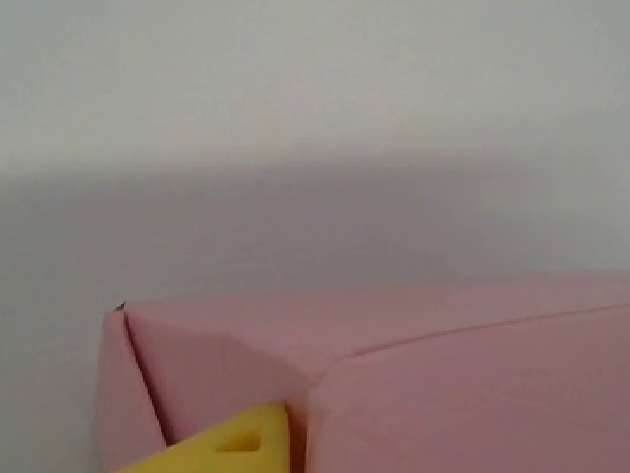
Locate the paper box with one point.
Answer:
[537,422]

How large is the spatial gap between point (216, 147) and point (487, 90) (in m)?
0.147

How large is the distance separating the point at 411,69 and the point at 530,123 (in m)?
0.068

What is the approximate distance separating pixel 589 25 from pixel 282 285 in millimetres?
273

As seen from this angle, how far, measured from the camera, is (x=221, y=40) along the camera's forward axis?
0.859 ft

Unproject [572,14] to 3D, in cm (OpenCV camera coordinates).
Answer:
(14.9, -12.8, 38.5)

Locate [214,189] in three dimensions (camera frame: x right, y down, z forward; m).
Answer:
(-0.035, -0.016, 0.233)

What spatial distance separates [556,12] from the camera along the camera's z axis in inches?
14.89

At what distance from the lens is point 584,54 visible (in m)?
0.373

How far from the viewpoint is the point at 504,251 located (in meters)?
0.282

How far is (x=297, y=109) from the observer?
26.4 cm

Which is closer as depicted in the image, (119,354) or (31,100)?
(119,354)

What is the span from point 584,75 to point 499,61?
0.061 metres

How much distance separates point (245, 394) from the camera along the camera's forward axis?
104mm

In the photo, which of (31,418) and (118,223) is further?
(118,223)

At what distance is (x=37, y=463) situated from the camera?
17.6 cm

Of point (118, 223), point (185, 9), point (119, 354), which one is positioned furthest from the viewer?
point (185, 9)

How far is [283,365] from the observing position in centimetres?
9.3
